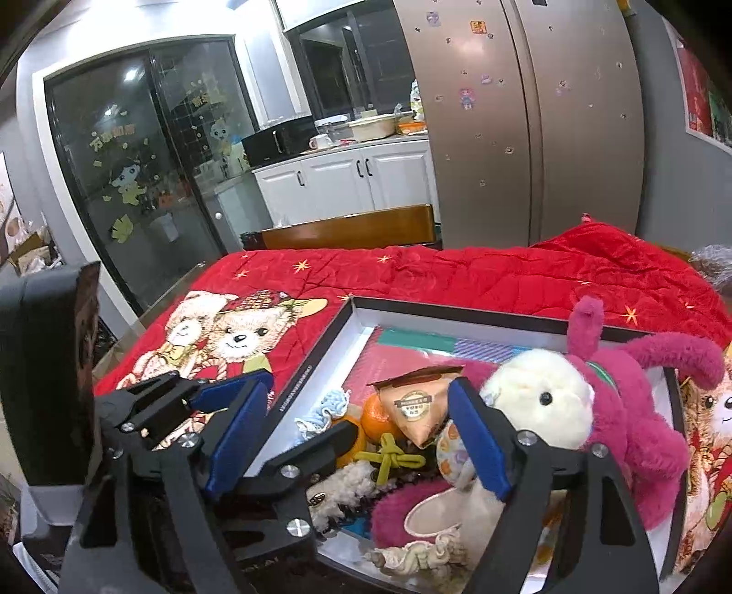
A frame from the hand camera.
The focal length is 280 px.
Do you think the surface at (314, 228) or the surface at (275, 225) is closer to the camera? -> the surface at (314, 228)
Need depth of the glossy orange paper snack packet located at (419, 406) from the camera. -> About 14.6 cm from the camera.
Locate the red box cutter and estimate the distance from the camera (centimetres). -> I can't see the red box cutter here.
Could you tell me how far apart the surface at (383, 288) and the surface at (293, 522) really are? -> roughly 28.4 cm
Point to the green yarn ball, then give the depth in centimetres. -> I don't see the green yarn ball anywhere in the frame.
